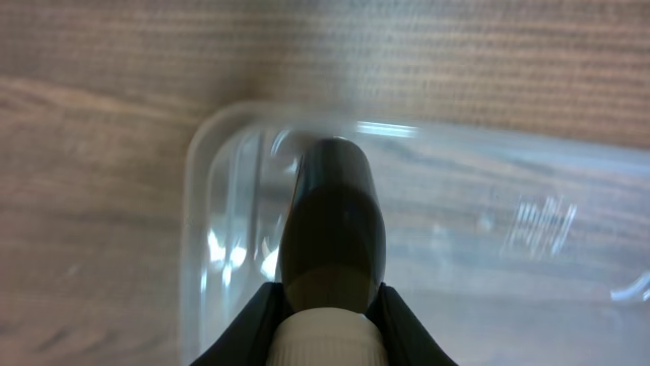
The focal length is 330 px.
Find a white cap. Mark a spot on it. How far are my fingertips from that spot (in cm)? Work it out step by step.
Where the fingertips would meet: at (323, 300), depth ≈ 9.5 cm
White cap: at (326, 336), depth ≈ 6.6 cm
Forward = object depth - fingertip depth = 6.6 - 9.5 = -2.9 cm
Right of the fingertips ≈ 0.1 cm
Down from the fingertips ≈ -0.3 cm
Distance = sqrt(forward^2 + right^2 + down^2) = sqrt((-2.9)^2 + 0.1^2 + (-0.3)^2) = 2.9 cm
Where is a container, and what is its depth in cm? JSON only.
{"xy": [515, 208], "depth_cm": 21.7}
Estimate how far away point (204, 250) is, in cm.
20.8
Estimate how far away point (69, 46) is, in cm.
16.6
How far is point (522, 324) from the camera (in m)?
0.25
